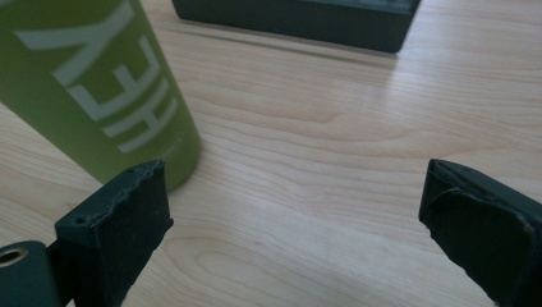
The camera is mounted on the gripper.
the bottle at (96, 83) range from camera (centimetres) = 10.6
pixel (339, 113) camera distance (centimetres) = 20.9
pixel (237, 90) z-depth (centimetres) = 23.1
